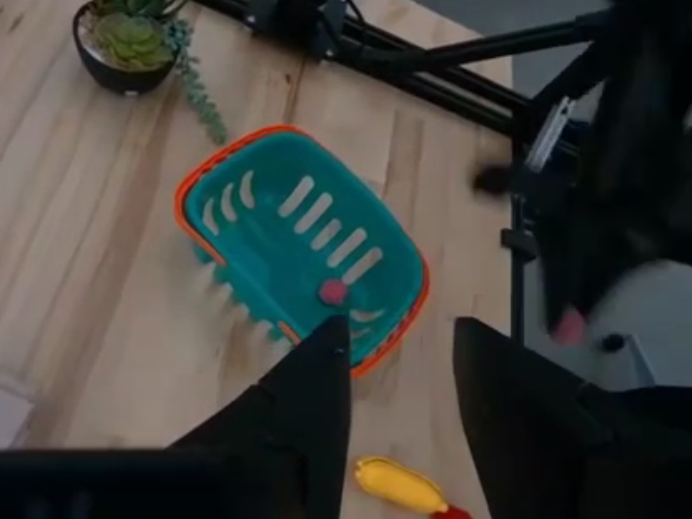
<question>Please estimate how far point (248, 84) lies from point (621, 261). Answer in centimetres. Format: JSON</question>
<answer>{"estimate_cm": 48.1}</answer>
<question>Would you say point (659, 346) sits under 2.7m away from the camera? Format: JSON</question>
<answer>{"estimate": true}</answer>
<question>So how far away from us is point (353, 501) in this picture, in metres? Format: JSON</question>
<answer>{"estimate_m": 0.522}</answer>
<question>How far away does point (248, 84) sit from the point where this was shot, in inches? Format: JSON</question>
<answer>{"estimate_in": 25.8}</answer>
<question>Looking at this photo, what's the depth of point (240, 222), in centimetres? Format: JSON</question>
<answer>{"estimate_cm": 57.8}</answer>
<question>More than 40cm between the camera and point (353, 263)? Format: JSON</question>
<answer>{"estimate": true}</answer>
